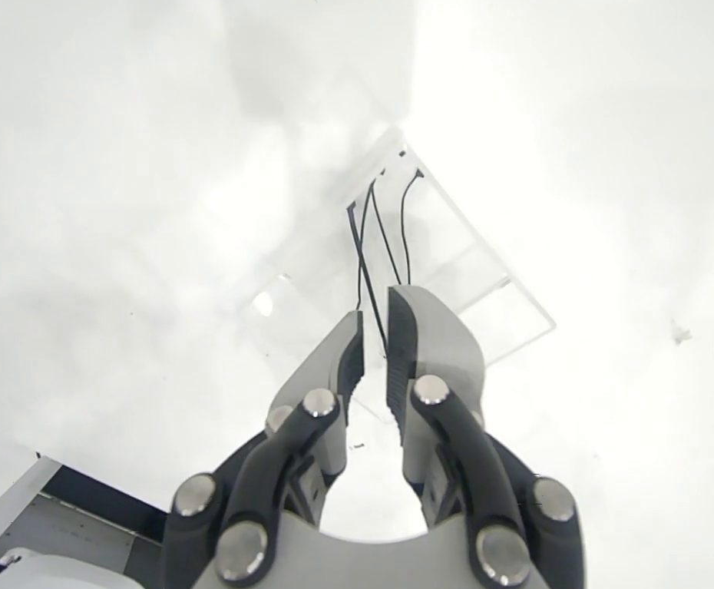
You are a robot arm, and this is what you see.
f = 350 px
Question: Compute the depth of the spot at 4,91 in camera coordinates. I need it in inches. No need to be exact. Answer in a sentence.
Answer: The distance between the lens and the spot at 4,91 is 6 inches.

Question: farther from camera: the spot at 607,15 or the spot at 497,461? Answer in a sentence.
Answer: Of the pair the spot at 607,15 and the spot at 497,461, the one farther out is the spot at 607,15.

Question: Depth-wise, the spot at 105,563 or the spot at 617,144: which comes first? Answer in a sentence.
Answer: The spot at 105,563 and the spot at 617,144 differ in depth, and the closer of them is the spot at 617,144.

